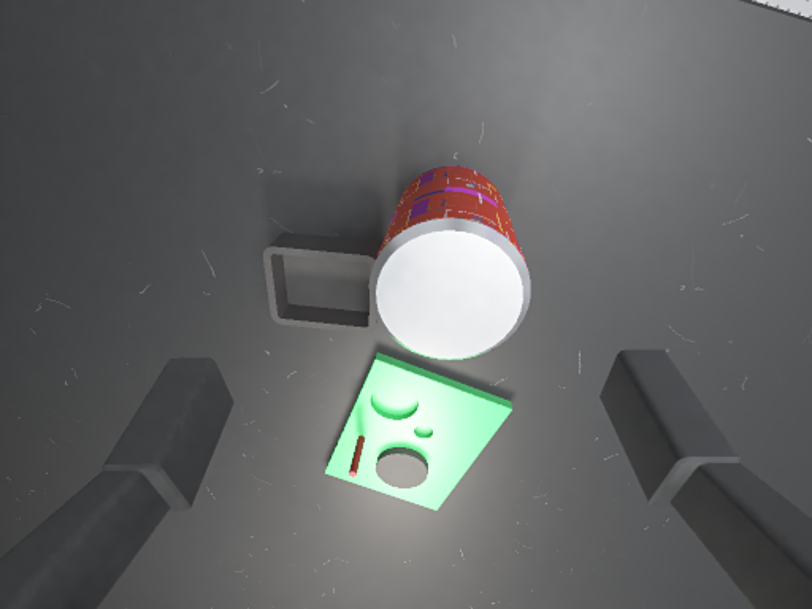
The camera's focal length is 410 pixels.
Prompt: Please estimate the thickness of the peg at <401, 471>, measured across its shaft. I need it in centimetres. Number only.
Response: 5.1

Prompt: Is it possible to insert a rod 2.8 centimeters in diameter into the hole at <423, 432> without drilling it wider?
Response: No.

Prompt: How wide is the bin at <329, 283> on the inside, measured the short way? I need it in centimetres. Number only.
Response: 5.2

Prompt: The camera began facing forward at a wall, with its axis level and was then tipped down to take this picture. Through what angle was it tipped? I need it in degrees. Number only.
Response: 59

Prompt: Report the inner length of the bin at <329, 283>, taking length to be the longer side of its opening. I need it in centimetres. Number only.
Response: 6.8

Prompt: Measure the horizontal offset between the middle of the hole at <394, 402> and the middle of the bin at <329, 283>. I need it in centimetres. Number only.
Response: 12.6

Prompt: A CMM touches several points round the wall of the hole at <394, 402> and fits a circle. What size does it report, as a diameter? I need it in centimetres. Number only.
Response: 4.3

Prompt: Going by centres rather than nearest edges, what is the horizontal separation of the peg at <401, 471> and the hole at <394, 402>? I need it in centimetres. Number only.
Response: 8.2

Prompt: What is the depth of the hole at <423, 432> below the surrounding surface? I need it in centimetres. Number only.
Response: 0.6

